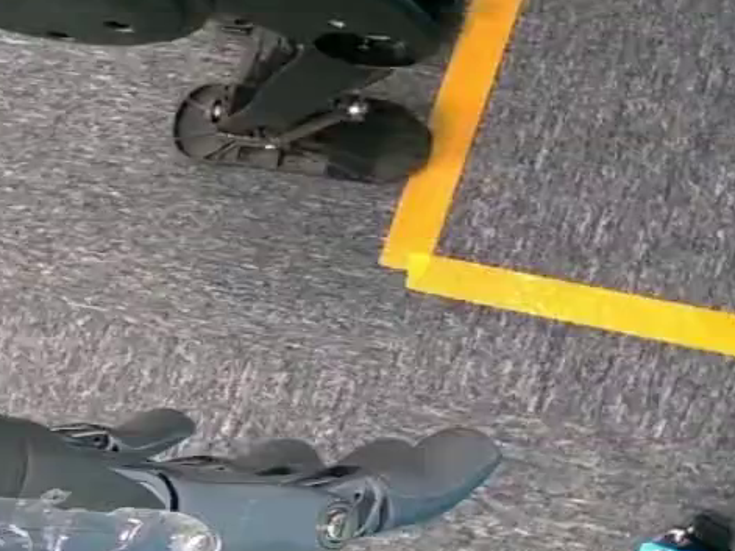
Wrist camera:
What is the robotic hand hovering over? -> A grey carpeted floor
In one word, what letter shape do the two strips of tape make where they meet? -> L
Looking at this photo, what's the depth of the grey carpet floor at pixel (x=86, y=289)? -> Approximately 24.5 in.
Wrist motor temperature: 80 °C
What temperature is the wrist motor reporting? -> The wrist motor is reporting 80 °C.
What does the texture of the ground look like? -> It has a flecked, streaky texture mixing lighter and darker grey.
